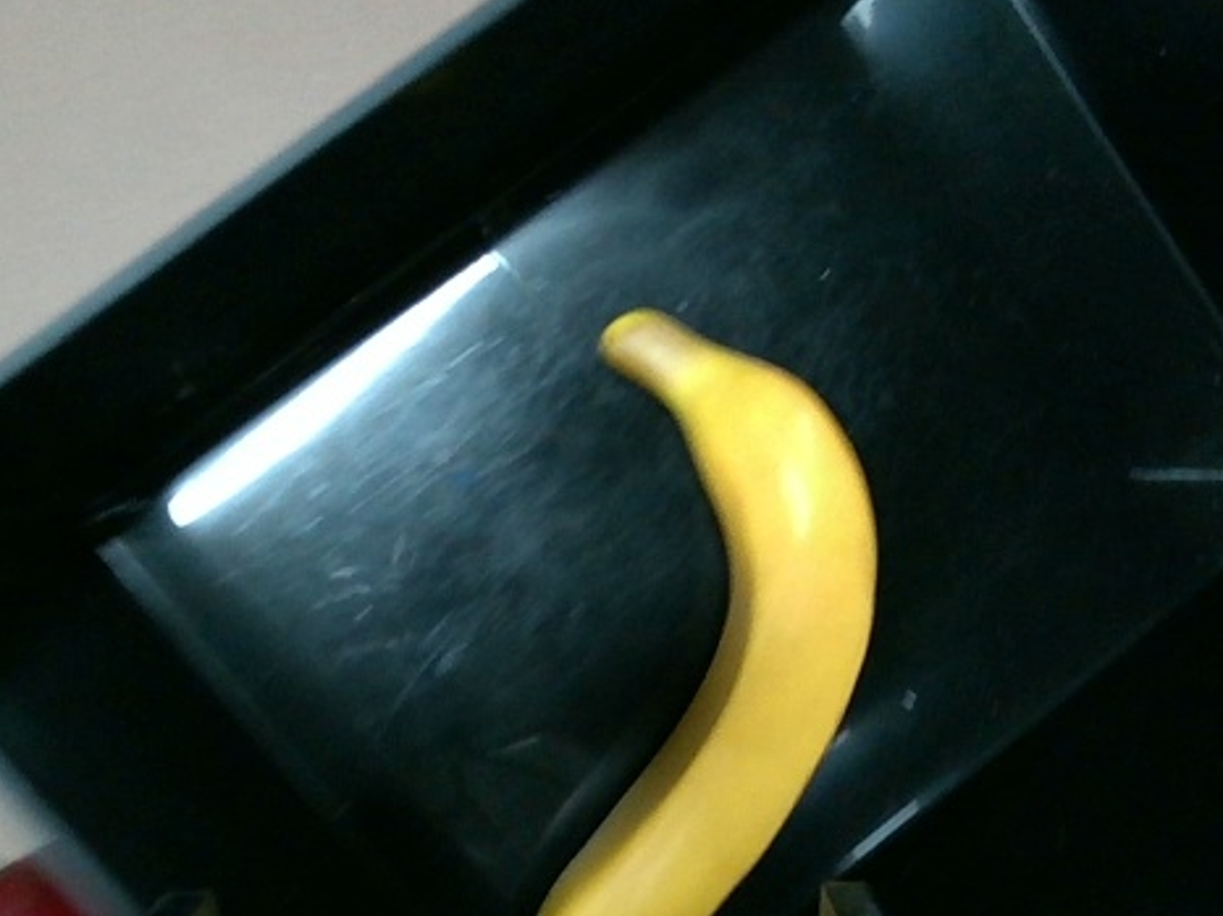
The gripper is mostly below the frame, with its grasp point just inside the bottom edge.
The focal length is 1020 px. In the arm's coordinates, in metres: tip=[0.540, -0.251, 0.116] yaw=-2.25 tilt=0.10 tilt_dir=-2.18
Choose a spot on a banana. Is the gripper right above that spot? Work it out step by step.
Banana: at (720, 788)
Spot straight below the gripper: (509, 708)
Offset right in the image: about 0.053 m
Offset up in the image: about -0.014 m
Image right, in the arm's axes = (cos(yaw), sin(yaw)) = (cos(-2.25), sin(-2.25)) = (-0.628, -0.778)
Image up, in the arm's axes = (-sin(yaw), cos(yaw)) = (0.778, -0.628)
Move = offset right * image right + offset up * image up = 0.053 * (-0.628, -0.778) + (-0.014) * (0.778, -0.628) = (-0.044, -0.032) m
Target = tip + move = (0.540, -0.251) + (-0.044, -0.032) = (0.496, -0.283) m
Distance to move = sqrt((-0.044)^2 + (-0.032)^2) = 0.054 m
Lined up (within 0.02 m)? 0.054 >= 0.02, so no
